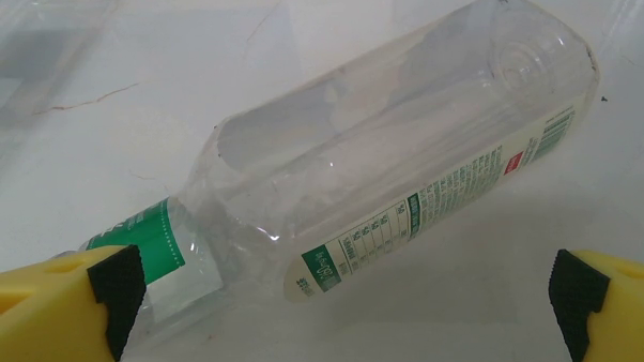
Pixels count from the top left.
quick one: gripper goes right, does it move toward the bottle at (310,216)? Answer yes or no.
No.
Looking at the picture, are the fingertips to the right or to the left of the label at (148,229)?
Right.
